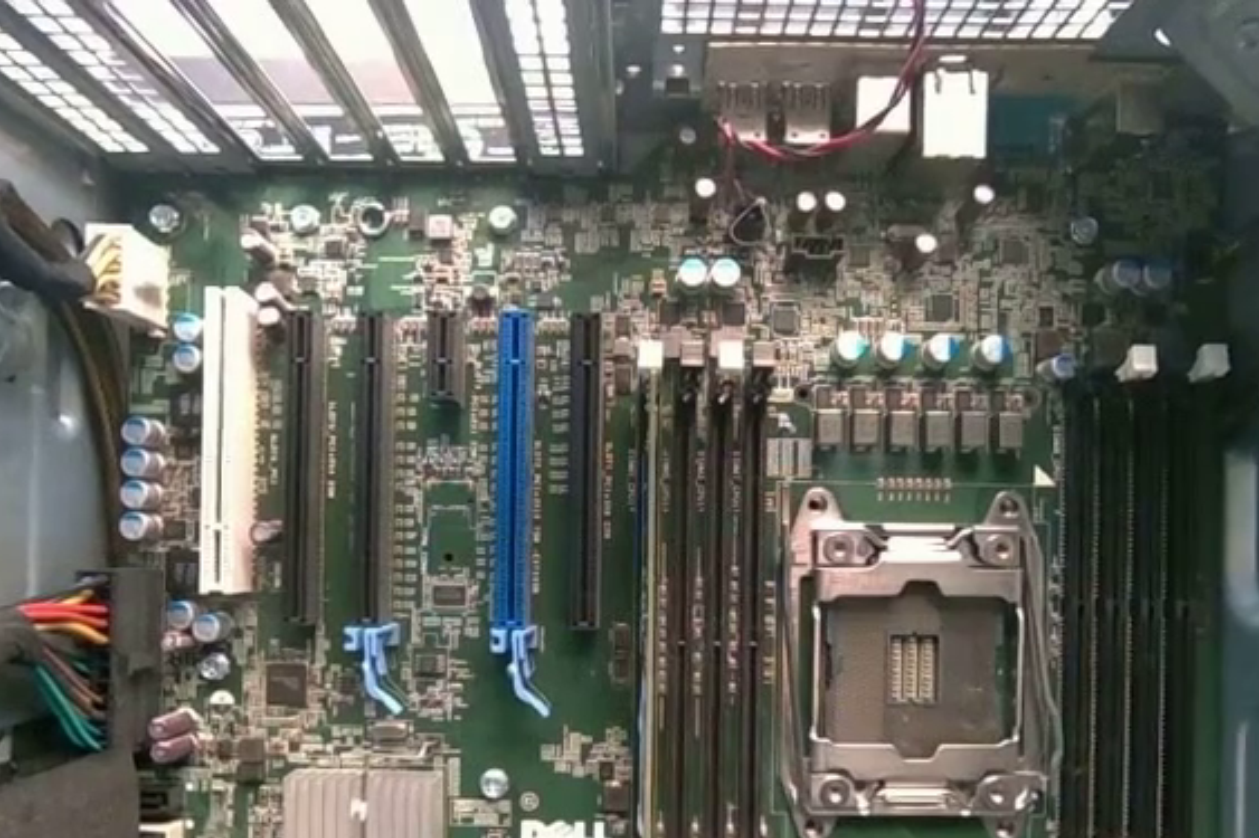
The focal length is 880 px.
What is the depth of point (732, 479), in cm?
25.7
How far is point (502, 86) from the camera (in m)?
0.208
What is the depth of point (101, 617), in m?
0.235
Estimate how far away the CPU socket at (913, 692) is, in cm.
25.6
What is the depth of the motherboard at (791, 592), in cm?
25.8
